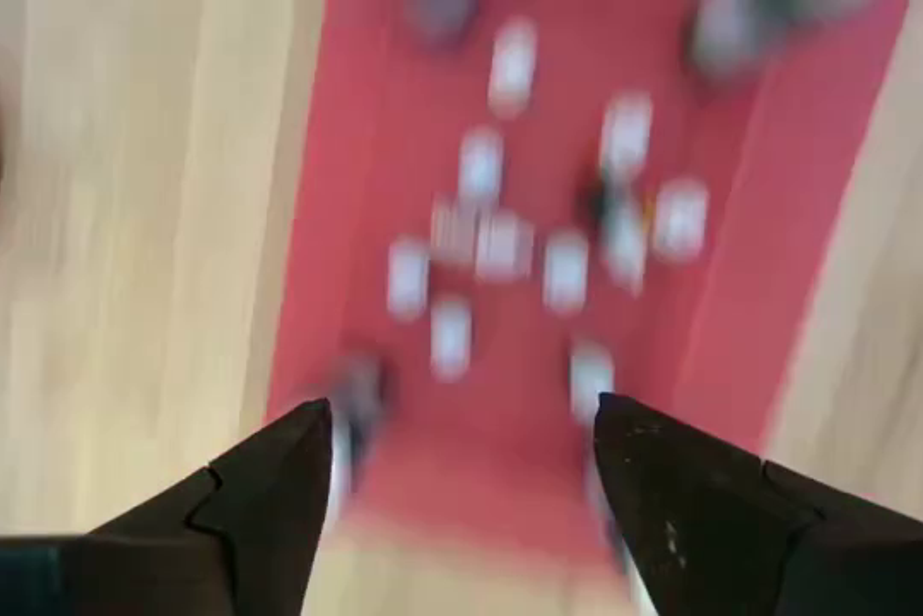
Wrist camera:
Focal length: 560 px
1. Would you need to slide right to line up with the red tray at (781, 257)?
Yes
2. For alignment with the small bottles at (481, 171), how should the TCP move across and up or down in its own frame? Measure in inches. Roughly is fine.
1 in to the right, then 1 in up
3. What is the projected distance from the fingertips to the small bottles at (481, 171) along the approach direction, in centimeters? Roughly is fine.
~17 cm
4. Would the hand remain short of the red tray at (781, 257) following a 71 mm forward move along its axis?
Yes
